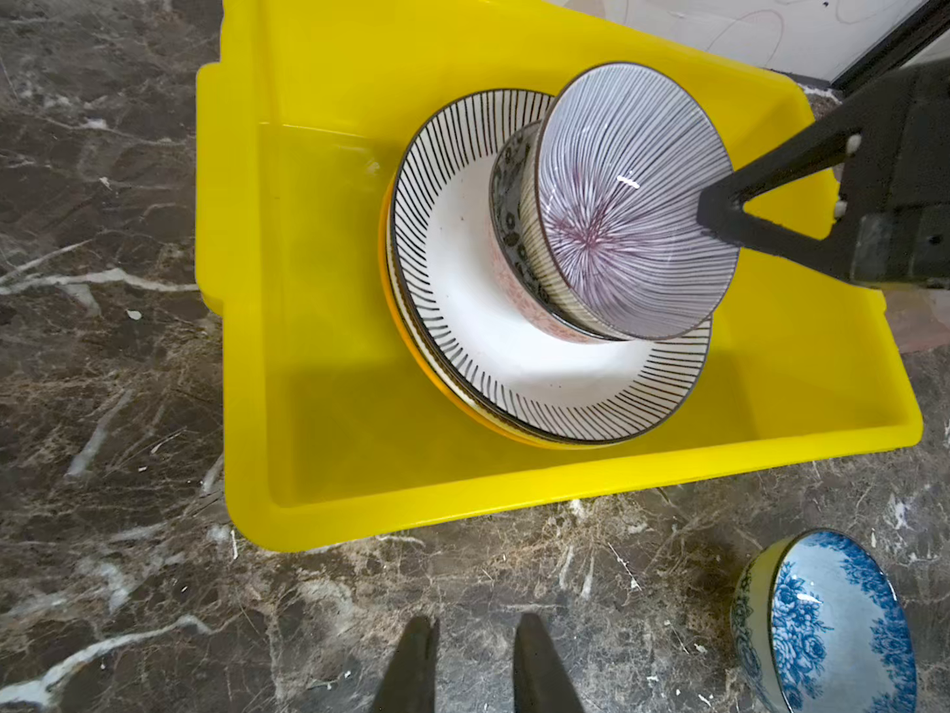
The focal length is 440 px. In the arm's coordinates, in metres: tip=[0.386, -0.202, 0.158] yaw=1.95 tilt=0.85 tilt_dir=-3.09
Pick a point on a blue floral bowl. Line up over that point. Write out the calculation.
Blue floral bowl: at (820, 633)
Spot straight below the gripper: (372, 592)
Offset right in the image ≈ 0.299 m
Offset up in the image ≈ -0.033 m
Image right, in the arm's axes = (cos(yaw), sin(yaw)) = (cos(1.95), sin(1.95)) = (-0.370, 0.929)
Image up, in the arm's axes = (-sin(yaw), cos(yaw)) = (-0.929, -0.370)
Move = offset right * image right + offset up * image up = 0.299 * (-0.370, 0.929) + (-0.033) * (-0.929, -0.370) = (-0.080, 0.290) m
Target = tip + move = (0.386, -0.202) + (-0.080, 0.290) = (0.306, 0.088) m
Length of the move = sqrt((-0.080)^2 + 0.290^2) = 0.301 m
Lined up already (within 0.02 m)? 0.301 >= 0.02, so no
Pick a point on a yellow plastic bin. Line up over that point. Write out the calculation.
Yellow plastic bin: at (354, 453)
Spot straight below the gripper: (372, 592)
Offset right in the image ≈ -0.014 m
Offset up in the image ≈ 0.065 m
Image right, in the arm's axes = (cos(yaw), sin(yaw)) = (cos(1.95), sin(1.95)) = (-0.370, 0.929)
Image up, in the arm's axes = (-sin(yaw), cos(yaw)) = (-0.929, -0.370)
Move = offset right * image right + offset up * image up = -0.014 * (-0.370, 0.929) + 0.065 * (-0.929, -0.370) = (-0.055, -0.037) m
Target = tip + move = (0.386, -0.202) + (-0.055, -0.037) = (0.331, -0.239) m
Length of the move = sqrt((-0.055)^2 + (-0.037)^2) = 0.066 m
Lined up already (within 0.02 m)? 0.066 >= 0.02, so no
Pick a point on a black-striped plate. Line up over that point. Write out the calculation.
Black-striped plate: at (572, 394)
Spot straight below the gripper: (372, 592)
Offset right in the image ≈ 0.103 m
Offset up in the image ≈ 0.098 m
Image right, in the arm's axes = (cos(yaw), sin(yaw)) = (cos(1.95), sin(1.95)) = (-0.370, 0.929)
Image up, in the arm's axes = (-sin(yaw), cos(yaw)) = (-0.929, -0.370)
Move = offset right * image right + offset up * image up = 0.103 * (-0.370, 0.929) + 0.098 * (-0.929, -0.370) = (-0.129, 0.059) m
Target = tip + move = (0.386, -0.202) + (-0.129, 0.059) = (0.257, -0.143) m
Length of the move = sqrt((-0.129)^2 + 0.059^2) = 0.142 m
Lined up already (within 0.02 m)? 0.142 >= 0.02, so no
